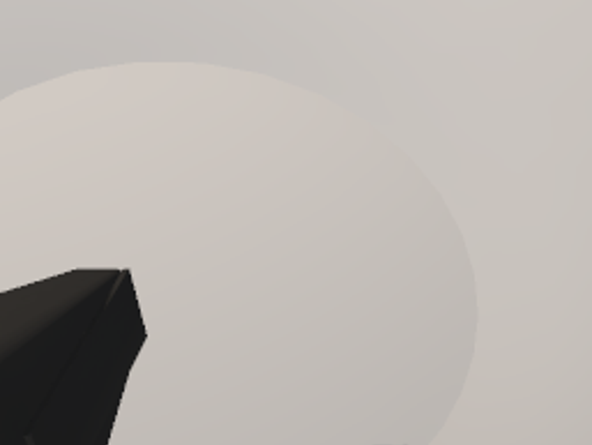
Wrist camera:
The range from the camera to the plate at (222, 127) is 15.9 cm.
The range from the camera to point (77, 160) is 16.2 cm.
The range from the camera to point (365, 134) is 16.0 cm.
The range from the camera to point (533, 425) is 18.9 cm.
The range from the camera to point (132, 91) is 15.5 cm.
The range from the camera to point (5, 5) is 14.3 cm.
